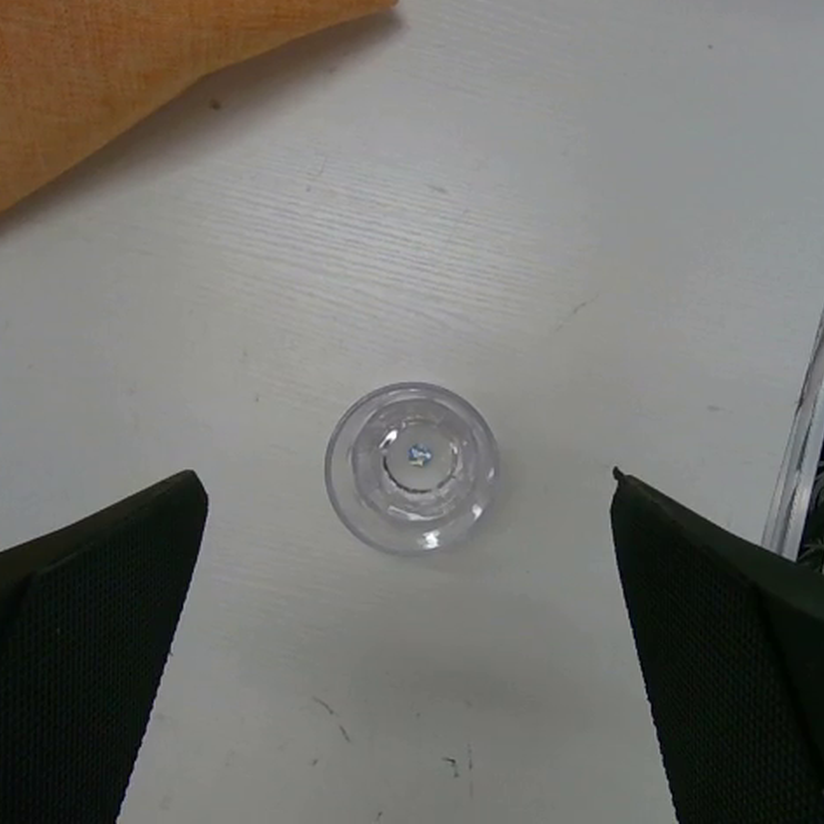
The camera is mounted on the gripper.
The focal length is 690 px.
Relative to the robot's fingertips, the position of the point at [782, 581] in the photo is lower.
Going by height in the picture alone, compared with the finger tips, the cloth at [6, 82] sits higher.
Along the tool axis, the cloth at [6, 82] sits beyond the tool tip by 0.266 m.
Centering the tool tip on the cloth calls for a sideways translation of 0.214 m to the left.
